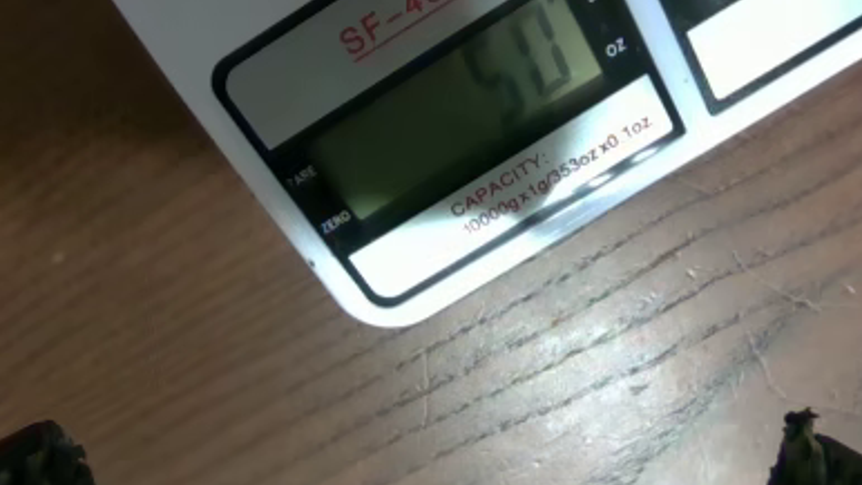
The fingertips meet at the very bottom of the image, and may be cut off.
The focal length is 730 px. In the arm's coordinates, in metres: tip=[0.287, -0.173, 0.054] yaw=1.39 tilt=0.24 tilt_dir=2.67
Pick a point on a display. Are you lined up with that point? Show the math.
Display: pixel (490, 88)
Where the gripper would land: (410, 332)
Offset right in the picture ~ 0.015 m
Offset up in the picture ~ 0.047 m
Picture right, in the arm's axes = (cos(yaw), sin(yaw)) = (cos(1.39), sin(1.39)) = (0.180, 0.984)
Picture up, in the arm's axes = (-sin(yaw), cos(yaw)) = (-0.984, 0.180)
Move = offset right * picture right + offset up * picture up = 0.015 * (0.180, 0.984) + 0.047 * (-0.984, 0.180) = (-0.044, 0.023) m
Target = tip + move = (0.287, -0.173) + (-0.044, 0.023) = (0.243, -0.150) m
Length of the move = sqrt((-0.044)**2 + 0.023**2) = 0.050 m
Lined up (within 0.02 m)? 0.050 >= 0.02, so no
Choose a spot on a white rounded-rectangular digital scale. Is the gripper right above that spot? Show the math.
White rounded-rectangular digital scale: pixel (470, 10)
Where the gripper would land: (410, 332)
Offset right in the picture ~ 0.010 m
Offset up in the picture ~ 0.061 m
Picture right, in the arm's axes = (cos(yaw), sin(yaw)) = (cos(1.39), sin(1.39)) = (0.180, 0.984)
Picture up, in the arm's axes = (-sin(yaw), cos(yaw)) = (-0.984, 0.180)
Move = offset right * picture right + offset up * picture up = 0.010 * (0.180, 0.984) + 0.061 * (-0.984, 0.180) = (-0.058, 0.021) m
Target = tip + move = (0.287, -0.173) + (-0.058, 0.021) = (0.229, -0.152) m
Length of the move = sqrt((-0.058)**2 + 0.021**2) = 0.062 m
Lined up (within 0.02 m)? 0.062 >= 0.02, so no
